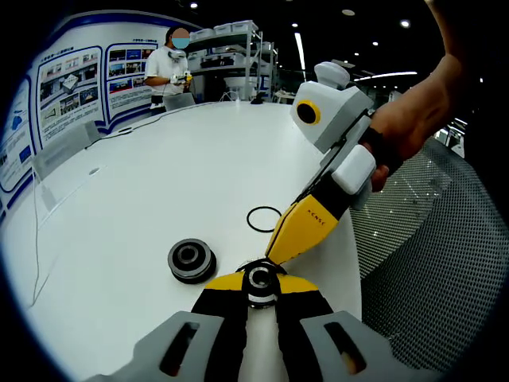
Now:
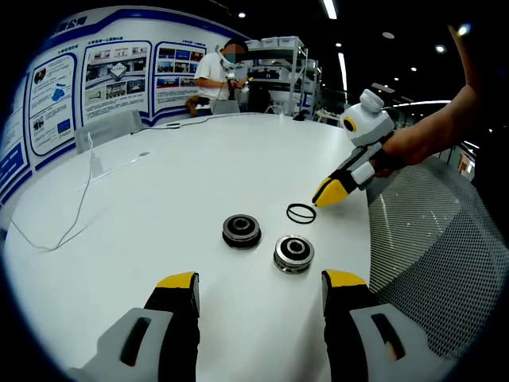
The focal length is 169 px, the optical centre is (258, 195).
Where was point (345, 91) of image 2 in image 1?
[303, 70]
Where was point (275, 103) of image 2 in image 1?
[231, 89]
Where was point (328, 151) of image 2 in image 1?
[289, 134]
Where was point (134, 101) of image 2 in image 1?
[88, 111]
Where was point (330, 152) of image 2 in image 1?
[292, 134]
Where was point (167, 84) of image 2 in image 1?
[120, 88]
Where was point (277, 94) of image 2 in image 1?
[233, 80]
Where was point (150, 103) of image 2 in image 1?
[105, 110]
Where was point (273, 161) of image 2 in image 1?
[227, 155]
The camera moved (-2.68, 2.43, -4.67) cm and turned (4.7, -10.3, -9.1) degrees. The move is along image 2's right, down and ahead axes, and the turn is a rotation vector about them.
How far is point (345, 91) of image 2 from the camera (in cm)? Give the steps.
Match in image 1: (303, 70)
Lens distortion: too large to triangulate
Depth ~ 436.3 cm
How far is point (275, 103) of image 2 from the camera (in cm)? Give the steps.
Match in image 1: (231, 89)
Lens distortion: too large to triangulate
Depth ~ 259.5 cm
